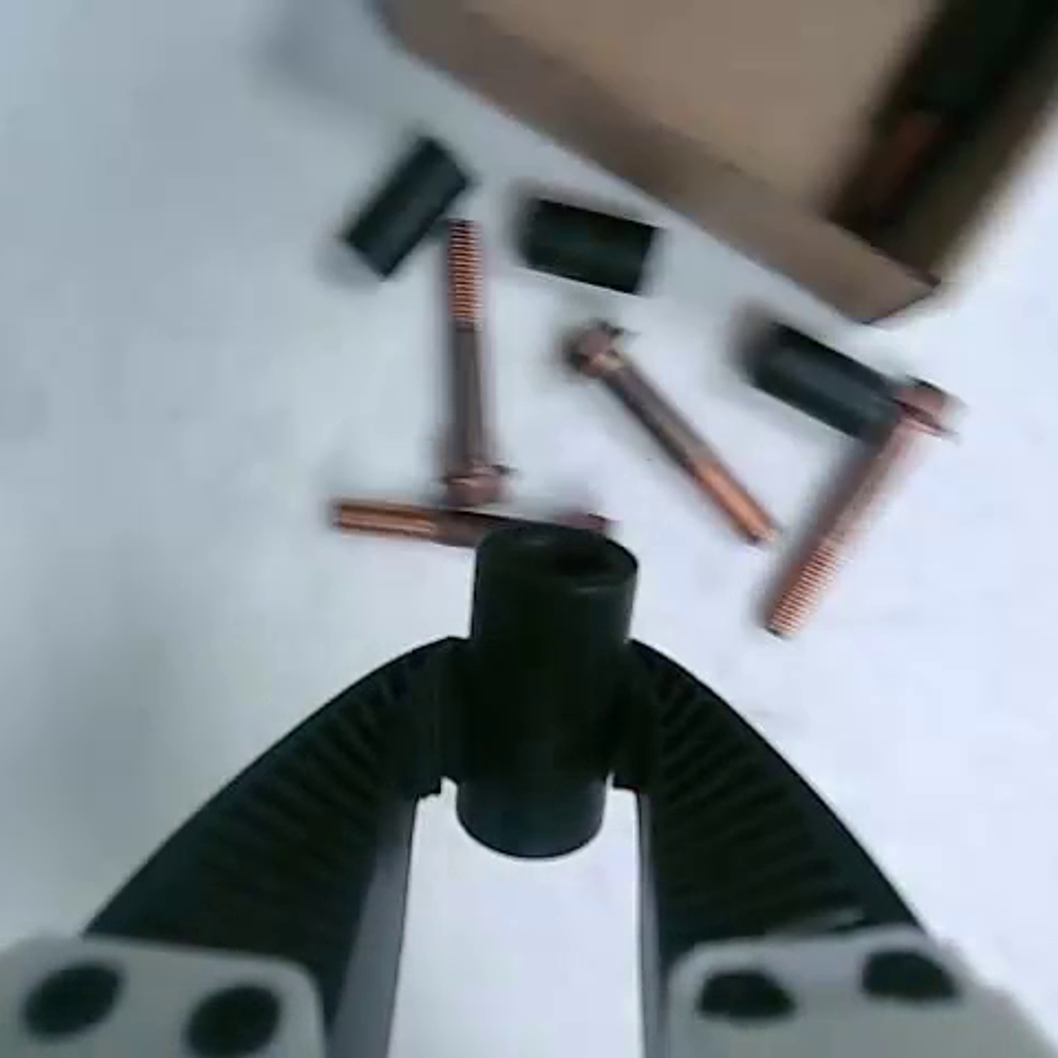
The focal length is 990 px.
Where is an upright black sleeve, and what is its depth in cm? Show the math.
Location: (547, 660)
Opposite edges: (524, 858), (558, 527)
Apparent size = √((558 − 524)² + (858 − 527)²) = 333 px
True size ≈ 4.3 cm
Distance from the camera = focal length × true size / apparent size = 990 × 4.3 / 333 = 12.8 cm
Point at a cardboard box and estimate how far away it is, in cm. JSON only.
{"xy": [732, 98], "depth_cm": 25.2}
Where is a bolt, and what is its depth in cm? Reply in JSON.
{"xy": [843, 516], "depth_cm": 25.5}
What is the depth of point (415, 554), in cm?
26.4
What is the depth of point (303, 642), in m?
0.27
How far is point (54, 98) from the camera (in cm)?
25.5
